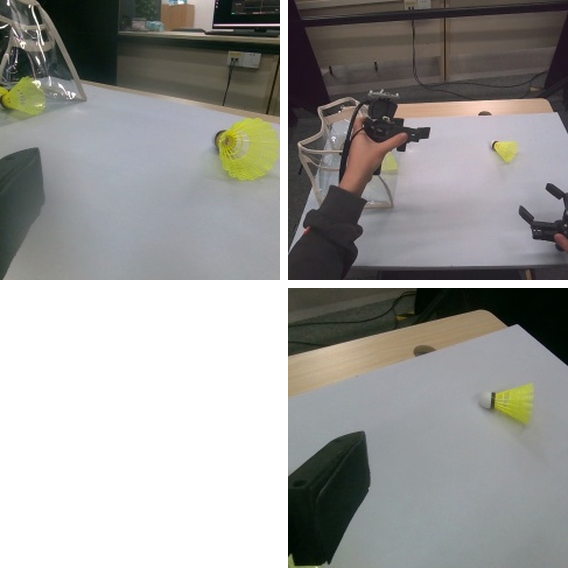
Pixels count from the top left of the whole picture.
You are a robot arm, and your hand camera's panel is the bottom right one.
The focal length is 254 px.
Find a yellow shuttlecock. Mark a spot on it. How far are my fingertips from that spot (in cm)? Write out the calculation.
Where the fingertips would meet: at (468, 444), depth ~ 11.4 cm
Yellow shuttlecock: at (511, 401), depth ~ 39.0 cm
Ahead = object depth - fingertip depth = 39.0 - 11.4 = 27.6 cm
Right of the fingertips ~ 8.9 cm
Down from the fingertips ~ -4.8 cm
Total distance = sqrt(ahead**2 + right**2 + down**2) = sqrt(27.6**2 + 8.9**2 + (-4.8)**2) = 29.4 cm
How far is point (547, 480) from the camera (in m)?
0.365
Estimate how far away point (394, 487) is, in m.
0.308
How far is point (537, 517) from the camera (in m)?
0.328
